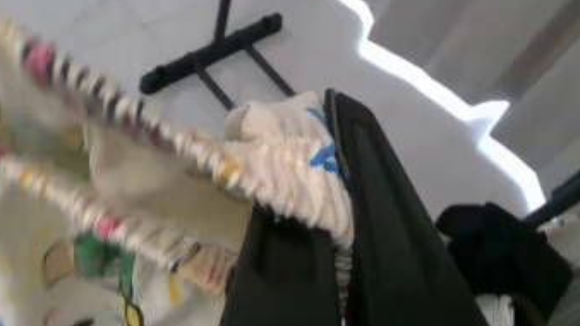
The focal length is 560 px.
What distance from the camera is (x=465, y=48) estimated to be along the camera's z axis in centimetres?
121.5

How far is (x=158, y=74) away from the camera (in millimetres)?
1218

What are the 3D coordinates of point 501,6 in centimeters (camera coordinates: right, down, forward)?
(42.3, -31.5, 110.1)

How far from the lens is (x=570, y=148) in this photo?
1.127 m

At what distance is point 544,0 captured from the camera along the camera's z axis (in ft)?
3.388

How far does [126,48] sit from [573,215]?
0.978 metres

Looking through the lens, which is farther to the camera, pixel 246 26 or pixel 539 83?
pixel 246 26

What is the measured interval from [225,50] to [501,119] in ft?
2.118

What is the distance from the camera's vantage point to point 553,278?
25.97 inches

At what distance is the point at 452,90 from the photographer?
129.9 centimetres

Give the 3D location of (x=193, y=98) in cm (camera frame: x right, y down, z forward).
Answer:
(-22.2, -14.7, 125.1)

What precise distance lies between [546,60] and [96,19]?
995mm

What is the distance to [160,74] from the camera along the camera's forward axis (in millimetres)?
1220

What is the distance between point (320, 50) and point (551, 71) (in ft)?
1.783

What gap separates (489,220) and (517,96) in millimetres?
619

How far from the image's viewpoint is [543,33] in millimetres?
1077

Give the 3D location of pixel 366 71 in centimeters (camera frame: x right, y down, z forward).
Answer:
(18.9, -23.1, 138.8)

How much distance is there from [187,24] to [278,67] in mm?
247

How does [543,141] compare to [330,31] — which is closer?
[543,141]

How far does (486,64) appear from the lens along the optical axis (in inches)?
47.15

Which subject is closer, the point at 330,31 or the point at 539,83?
the point at 539,83
